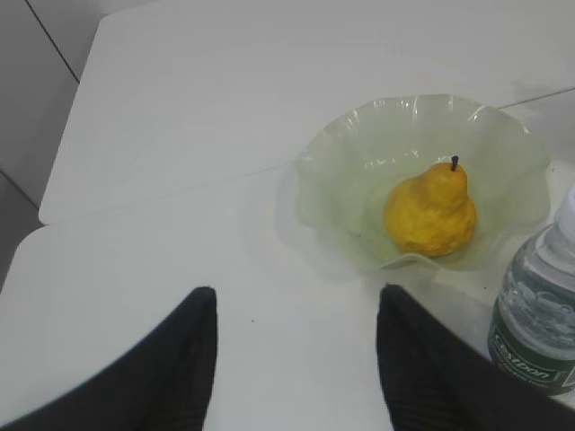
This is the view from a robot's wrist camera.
How far apart are the pear at pixel (x=430, y=211) and the plate at pixel (x=332, y=171) in real space, point to point? (Unit: mm) Roughly is fine. Number only.
127
Between the spot at (x=110, y=121) and the spot at (x=262, y=338), what's the distance? (Unit: mm) Roughly is fine. Number only.
436
The spot at (x=21, y=190) to the spot at (x=25, y=229), how far? (Unit: mm) Roughly is fine. Number only.
106
What's the depth to the plate at pixel (x=332, y=171)? (Unit: mm) Roughly is fine. Number only.
448
So how far away from us is the pear at pixel (x=430, y=211) in this picture? (Unit: mm) Roughly is fine. Number only.
346
Distance of the spot at (x=110, y=121) from camera < 400 mm?
No
Which one is closer to the lens, the spot at (x=108, y=67) or the spot at (x=25, y=229), in this image?
spot at (x=108, y=67)
Distance of the spot at (x=21, y=190) from the lens? (Unit: mm) Roughly is fine. Number only.
1201
